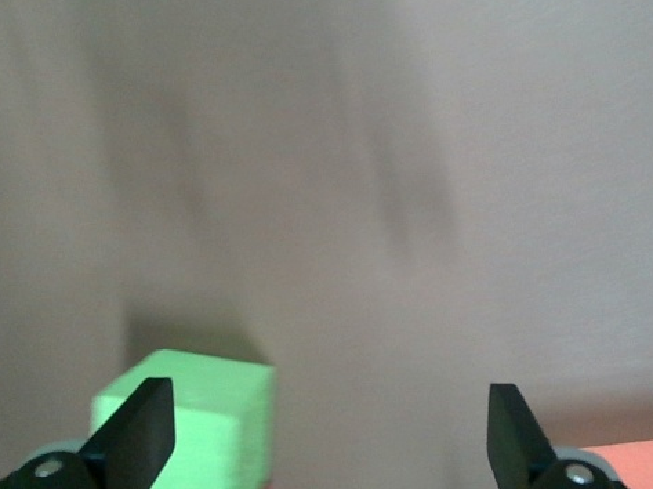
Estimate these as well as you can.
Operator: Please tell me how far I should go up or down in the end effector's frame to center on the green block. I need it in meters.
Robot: Down by 0.050 metres
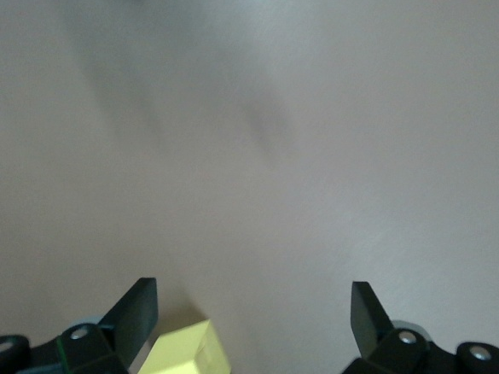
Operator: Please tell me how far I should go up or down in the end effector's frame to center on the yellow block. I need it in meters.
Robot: Down by 0.110 metres
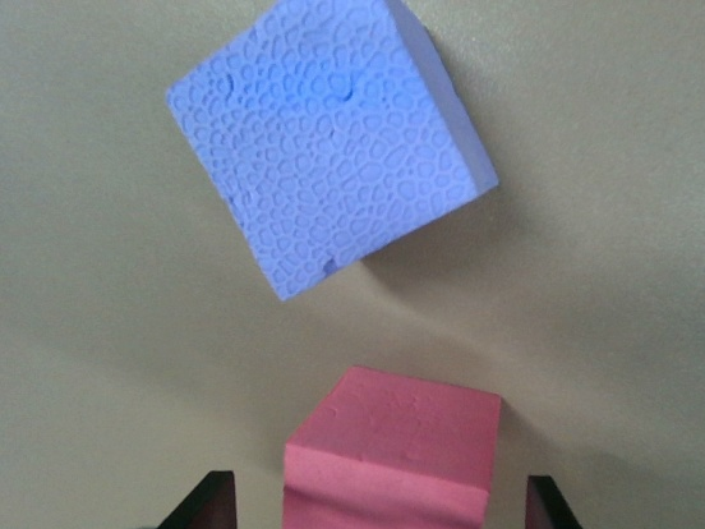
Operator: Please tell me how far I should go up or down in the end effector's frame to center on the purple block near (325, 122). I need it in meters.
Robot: Up by 0.110 metres
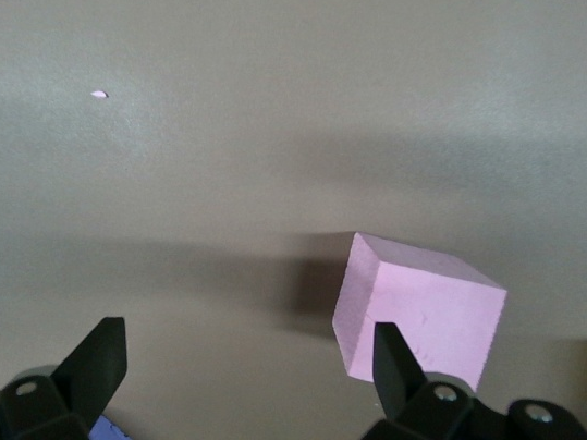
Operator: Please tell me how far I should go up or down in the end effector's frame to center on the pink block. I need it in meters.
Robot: Up by 0.002 metres
